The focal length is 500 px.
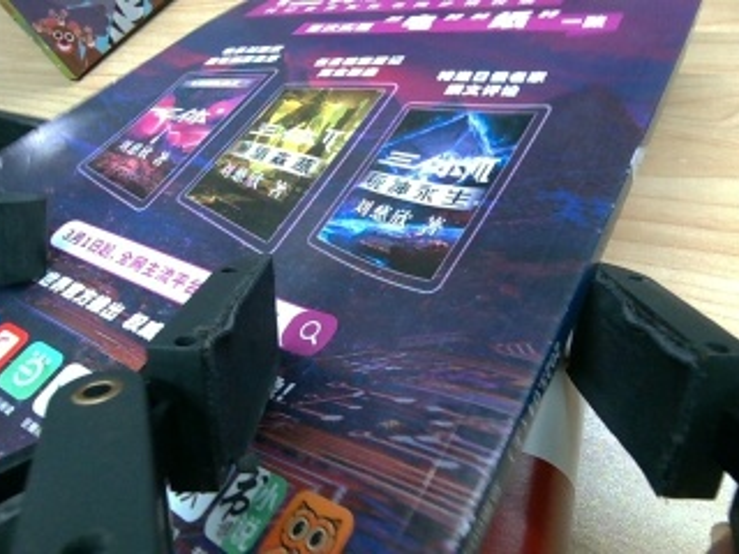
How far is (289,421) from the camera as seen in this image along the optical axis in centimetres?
8.3

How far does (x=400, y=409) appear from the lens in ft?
0.261

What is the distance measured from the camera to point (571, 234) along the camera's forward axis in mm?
93

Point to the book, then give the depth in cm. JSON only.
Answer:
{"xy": [416, 174], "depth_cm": 12.0}

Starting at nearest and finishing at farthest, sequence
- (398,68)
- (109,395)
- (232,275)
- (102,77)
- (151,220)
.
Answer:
(109,395)
(232,275)
(151,220)
(398,68)
(102,77)

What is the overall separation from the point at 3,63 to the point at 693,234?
41.2cm

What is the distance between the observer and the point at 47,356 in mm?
106

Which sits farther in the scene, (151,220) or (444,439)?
(151,220)

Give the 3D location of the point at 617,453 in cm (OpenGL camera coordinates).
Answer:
(6.3, -4.5, -12.6)

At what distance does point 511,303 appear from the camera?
0.087 meters

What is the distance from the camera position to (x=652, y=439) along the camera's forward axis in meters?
0.072

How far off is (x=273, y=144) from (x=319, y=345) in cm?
8.2

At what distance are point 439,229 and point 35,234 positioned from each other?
96 millimetres

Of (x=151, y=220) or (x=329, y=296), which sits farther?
(x=151, y=220)

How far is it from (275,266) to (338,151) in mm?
46

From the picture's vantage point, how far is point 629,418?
0.077 meters

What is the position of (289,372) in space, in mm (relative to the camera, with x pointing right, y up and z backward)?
(-14, -17, -90)

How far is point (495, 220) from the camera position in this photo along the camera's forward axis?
100 mm
